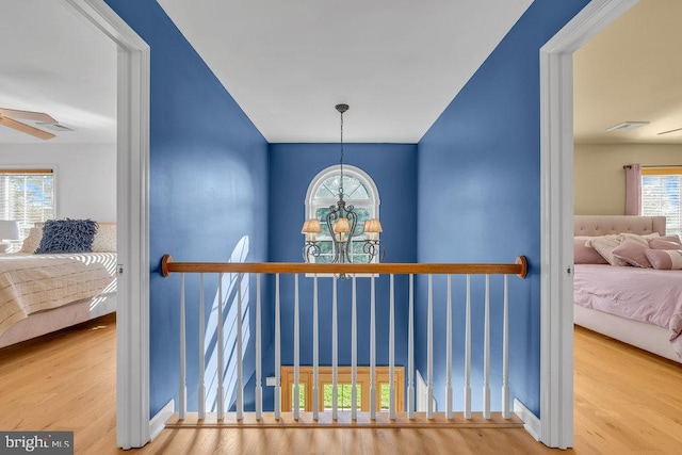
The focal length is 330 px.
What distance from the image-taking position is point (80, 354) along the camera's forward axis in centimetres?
294

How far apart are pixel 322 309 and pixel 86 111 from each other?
3.62m

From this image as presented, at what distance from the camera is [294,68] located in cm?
245

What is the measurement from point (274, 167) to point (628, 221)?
4.96m

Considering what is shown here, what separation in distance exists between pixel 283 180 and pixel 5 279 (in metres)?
3.02

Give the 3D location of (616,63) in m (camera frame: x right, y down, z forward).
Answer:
(2.09, -1.25, 2.54)

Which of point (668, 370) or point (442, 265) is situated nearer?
point (442, 265)

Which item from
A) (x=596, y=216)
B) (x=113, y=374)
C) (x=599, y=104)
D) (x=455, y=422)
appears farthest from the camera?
(x=596, y=216)

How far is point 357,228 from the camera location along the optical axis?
500 cm

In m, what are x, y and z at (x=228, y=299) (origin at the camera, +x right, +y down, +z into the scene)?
(-0.99, 0.64, 2.96)

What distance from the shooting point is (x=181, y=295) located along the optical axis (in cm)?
181

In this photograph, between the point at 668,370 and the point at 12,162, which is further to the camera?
the point at 12,162

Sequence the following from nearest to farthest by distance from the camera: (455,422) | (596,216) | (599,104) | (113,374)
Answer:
1. (455,422)
2. (113,374)
3. (599,104)
4. (596,216)

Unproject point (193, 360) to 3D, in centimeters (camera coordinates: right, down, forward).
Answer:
(-97, 87, 220)

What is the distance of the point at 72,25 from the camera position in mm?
2043

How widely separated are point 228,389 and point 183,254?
1.71 m

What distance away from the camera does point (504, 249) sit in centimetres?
206

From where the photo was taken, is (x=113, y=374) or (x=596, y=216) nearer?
(x=113, y=374)

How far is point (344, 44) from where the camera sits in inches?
84.0

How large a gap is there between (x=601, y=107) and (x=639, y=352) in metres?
2.41

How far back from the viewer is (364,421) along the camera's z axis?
179 centimetres

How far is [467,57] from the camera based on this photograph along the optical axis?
2.28 m

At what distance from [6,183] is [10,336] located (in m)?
3.56
